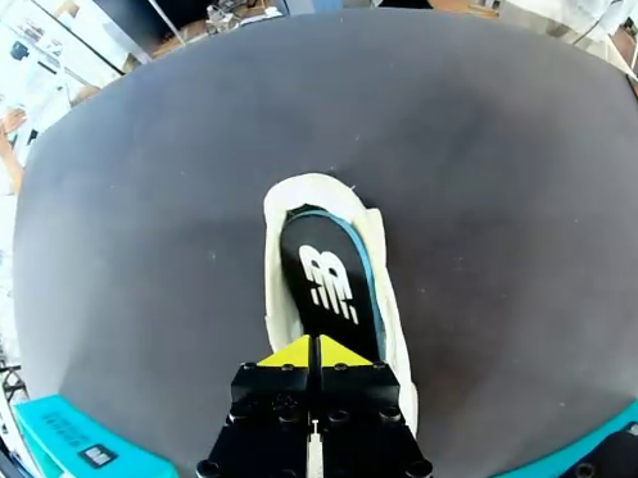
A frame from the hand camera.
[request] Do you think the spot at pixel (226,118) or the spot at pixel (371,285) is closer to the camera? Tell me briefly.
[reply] Looks like the spot at pixel (371,285).
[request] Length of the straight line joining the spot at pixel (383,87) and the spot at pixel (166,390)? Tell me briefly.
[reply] Best guess: 44.1 cm.
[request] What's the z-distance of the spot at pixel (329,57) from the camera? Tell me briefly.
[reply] It's 28.0 cm away.
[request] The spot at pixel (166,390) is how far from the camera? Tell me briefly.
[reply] Roughly 25.8 cm from the viewpoint.
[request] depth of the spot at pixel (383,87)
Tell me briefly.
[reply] The spot at pixel (383,87) sits about 26.4 cm away.
